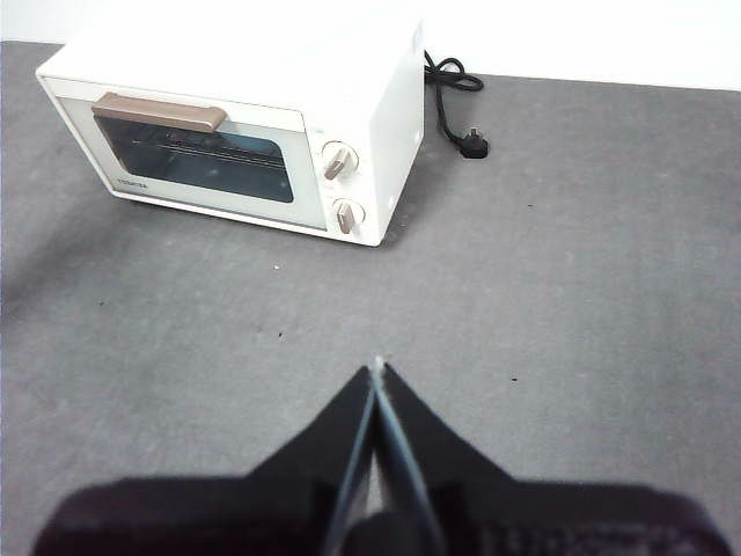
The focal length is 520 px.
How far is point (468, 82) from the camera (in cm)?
82.1
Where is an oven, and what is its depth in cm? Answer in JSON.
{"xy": [237, 129], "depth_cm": 51.3}
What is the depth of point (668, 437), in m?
0.473
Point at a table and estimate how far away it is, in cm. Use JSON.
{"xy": [556, 301], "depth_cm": 56.7}
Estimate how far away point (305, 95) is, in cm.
47.6
